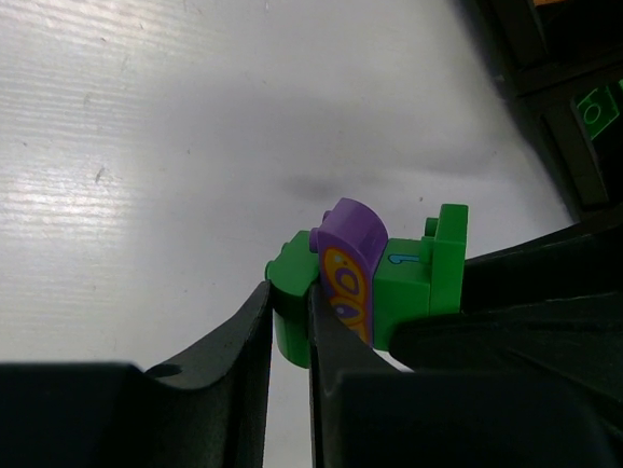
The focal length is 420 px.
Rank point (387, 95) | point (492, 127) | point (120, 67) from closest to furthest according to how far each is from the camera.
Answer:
point (120, 67) → point (387, 95) → point (492, 127)

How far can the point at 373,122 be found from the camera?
269 millimetres

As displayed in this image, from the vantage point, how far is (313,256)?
0.525 ft

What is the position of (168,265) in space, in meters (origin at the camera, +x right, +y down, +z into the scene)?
(-0.089, 0.020, 0.262)

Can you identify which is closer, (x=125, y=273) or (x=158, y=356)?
(x=125, y=273)

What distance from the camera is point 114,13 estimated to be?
0.686ft

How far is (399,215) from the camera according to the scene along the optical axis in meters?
0.298

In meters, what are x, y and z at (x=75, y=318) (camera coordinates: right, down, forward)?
(-0.146, 0.052, 0.257)

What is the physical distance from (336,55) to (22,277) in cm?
22.4

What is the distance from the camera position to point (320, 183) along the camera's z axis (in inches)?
10.75

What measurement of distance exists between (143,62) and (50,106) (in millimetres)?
53

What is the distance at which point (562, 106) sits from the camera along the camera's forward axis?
0.844 feet

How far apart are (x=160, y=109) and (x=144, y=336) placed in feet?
0.477

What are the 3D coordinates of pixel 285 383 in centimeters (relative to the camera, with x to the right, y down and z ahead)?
(-2.0, 11.4, 32.1)

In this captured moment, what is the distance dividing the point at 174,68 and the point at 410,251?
16.2 centimetres

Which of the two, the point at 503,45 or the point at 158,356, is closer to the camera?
the point at 503,45

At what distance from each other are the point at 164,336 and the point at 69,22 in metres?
0.189

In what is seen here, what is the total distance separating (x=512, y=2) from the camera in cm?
22.7

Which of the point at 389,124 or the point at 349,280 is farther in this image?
the point at 389,124

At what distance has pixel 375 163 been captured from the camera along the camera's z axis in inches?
10.99

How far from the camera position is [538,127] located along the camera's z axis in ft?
0.903

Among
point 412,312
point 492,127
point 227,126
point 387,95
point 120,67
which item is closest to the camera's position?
point 412,312

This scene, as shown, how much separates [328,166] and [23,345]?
0.219 meters
